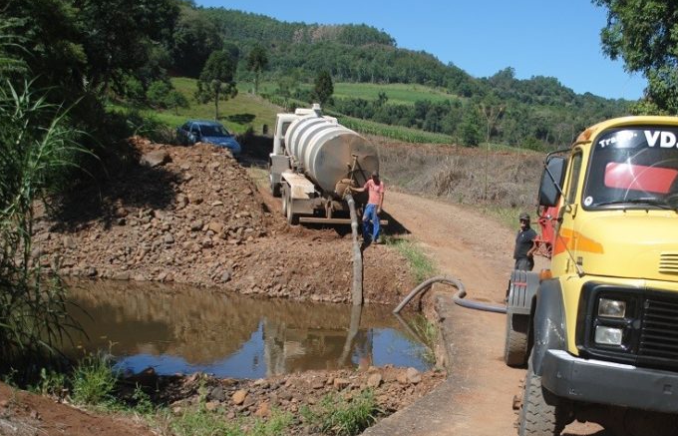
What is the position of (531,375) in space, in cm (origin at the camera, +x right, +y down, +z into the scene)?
(140, 115, 641)

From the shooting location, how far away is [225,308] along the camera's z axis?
661 inches

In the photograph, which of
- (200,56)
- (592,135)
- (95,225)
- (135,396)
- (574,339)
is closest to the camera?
(574,339)

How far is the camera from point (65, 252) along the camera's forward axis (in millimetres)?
19224

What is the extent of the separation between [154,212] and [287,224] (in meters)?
2.94

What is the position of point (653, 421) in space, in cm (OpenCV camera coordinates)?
(215, 139, 596)

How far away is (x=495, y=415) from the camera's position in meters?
8.44

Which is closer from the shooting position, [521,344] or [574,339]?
[574,339]

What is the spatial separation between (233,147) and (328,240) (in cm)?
1443

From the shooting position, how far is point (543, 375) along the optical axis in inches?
230

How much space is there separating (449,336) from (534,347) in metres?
5.78

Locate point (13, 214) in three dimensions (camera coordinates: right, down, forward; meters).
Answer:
(-2.93, -0.03, 8.33)

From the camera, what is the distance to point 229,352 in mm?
13810

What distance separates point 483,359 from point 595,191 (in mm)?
4540

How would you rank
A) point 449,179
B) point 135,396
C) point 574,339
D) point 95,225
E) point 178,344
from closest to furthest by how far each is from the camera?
point 574,339, point 135,396, point 178,344, point 95,225, point 449,179

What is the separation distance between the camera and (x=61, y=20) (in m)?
19.8

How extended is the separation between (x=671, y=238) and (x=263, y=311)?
11528mm

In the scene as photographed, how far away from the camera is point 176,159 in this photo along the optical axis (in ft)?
72.6

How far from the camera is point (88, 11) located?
25.5 metres

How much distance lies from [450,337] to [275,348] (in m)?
3.22

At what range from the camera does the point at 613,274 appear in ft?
19.2

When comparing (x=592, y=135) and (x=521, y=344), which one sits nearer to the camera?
(x=592, y=135)

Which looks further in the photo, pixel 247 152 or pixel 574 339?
pixel 247 152
